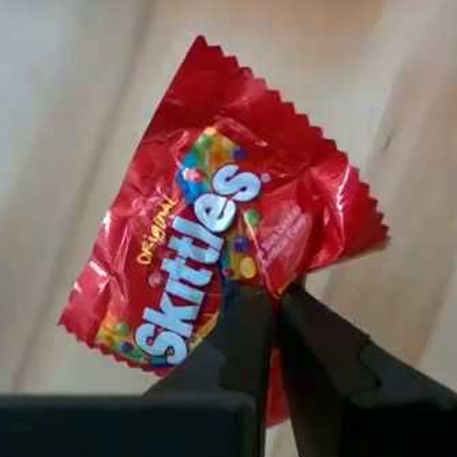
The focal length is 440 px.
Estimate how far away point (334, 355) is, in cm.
6.9
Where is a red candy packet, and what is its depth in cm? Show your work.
Position in the image: (246, 208)
Edge pixels: (159, 374), (304, 115)
Apparent span = sqrt((304 - 159)**2 + (374 - 115)**2) = 297 px
Real span ~ 7.5 cm
Distance from the camera = focal length * real span / apparent span = 440 * 7.5 / 297 = 11.1 cm
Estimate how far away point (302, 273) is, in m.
0.102
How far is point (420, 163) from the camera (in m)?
0.166
